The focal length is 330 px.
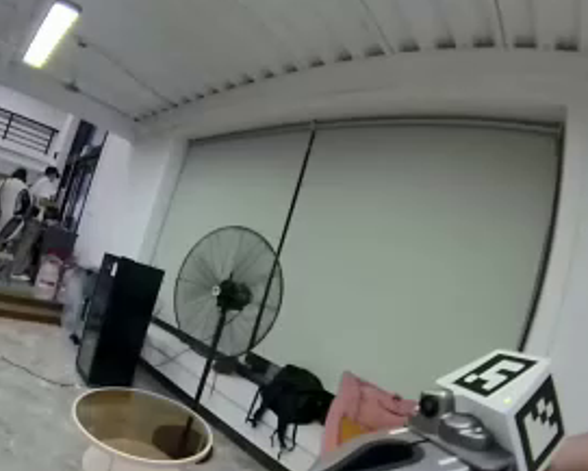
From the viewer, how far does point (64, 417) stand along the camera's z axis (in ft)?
4.62

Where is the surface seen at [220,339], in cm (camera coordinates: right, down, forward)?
(-43.6, 62.7, 188.2)

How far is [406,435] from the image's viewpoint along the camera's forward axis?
223mm

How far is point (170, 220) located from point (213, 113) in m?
1.28

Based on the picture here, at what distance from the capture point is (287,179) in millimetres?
2878

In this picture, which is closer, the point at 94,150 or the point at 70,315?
the point at 70,315

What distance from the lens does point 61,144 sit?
5486 millimetres

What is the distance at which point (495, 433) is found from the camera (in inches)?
7.19

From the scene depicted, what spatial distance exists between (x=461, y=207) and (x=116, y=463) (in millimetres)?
2247

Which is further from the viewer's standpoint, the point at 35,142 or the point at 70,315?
the point at 35,142

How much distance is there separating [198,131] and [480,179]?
9.208ft

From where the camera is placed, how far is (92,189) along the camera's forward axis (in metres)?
4.93

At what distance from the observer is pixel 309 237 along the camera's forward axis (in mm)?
2578

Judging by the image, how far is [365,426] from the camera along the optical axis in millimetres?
1459

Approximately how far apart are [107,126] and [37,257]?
6.707ft

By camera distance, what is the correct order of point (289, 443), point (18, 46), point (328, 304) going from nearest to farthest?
point (289, 443) < point (328, 304) < point (18, 46)

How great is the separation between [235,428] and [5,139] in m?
6.68

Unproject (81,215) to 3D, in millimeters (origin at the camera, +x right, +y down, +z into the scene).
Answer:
(-3511, -497, 4858)

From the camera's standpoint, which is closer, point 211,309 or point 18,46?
point 211,309

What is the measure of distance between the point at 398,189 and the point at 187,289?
1.54m

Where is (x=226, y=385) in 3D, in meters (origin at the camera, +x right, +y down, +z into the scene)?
(-0.471, 1.104, 2.215)

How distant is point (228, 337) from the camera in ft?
6.06

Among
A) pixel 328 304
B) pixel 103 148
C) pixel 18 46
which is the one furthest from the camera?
pixel 103 148
